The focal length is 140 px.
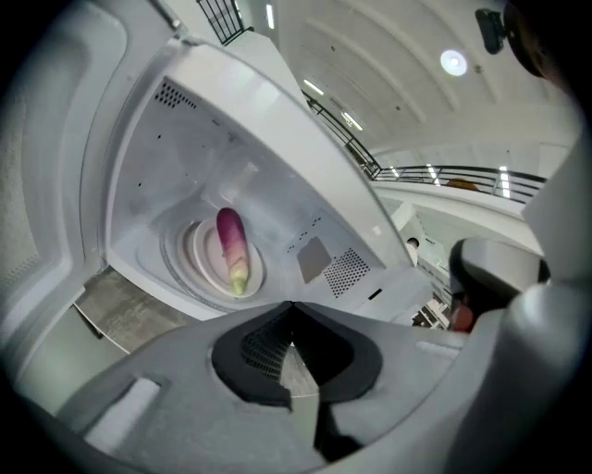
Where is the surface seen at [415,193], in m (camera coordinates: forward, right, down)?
(2.215, 2.441, -0.839)

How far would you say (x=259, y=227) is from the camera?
39.6 cm

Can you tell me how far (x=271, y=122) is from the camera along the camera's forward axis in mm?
74

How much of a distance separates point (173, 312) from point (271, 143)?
23.3cm

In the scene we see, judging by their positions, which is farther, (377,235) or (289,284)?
(289,284)

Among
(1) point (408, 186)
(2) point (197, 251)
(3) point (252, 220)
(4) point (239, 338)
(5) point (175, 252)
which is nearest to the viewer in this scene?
(4) point (239, 338)

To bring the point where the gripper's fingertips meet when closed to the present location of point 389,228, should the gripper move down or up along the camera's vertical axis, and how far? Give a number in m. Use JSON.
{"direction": "up", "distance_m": 0.061}

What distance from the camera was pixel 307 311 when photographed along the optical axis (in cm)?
8.6

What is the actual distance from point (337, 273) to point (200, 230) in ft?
0.845

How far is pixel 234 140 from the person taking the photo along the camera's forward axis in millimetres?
269

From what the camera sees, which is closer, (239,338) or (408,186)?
(239,338)

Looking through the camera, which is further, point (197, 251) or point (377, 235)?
point (197, 251)

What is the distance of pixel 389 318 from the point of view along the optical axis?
0.618ft

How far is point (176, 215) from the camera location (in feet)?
0.696

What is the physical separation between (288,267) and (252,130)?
0.300m

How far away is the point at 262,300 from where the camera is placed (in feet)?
0.702

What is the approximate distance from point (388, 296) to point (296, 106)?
246mm

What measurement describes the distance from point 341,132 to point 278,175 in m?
5.070

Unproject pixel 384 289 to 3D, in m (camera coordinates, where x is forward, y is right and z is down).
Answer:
(0.171, 0.128, 0.076)

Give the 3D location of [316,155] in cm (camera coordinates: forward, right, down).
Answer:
(8.7, 1.6, -5.5)

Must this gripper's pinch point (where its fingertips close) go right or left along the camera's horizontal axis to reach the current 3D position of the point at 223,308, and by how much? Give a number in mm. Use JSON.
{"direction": "left", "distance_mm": 99}

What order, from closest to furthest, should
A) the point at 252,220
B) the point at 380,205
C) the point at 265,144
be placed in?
the point at 265,144
the point at 380,205
the point at 252,220

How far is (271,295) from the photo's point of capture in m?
0.238

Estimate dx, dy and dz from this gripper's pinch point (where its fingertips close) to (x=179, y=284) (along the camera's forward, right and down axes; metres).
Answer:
(0.028, -0.147, 0.007)

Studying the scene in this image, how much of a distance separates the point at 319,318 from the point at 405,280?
17.5cm

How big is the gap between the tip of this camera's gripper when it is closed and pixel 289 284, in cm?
18.6

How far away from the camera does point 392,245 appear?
0.136 meters
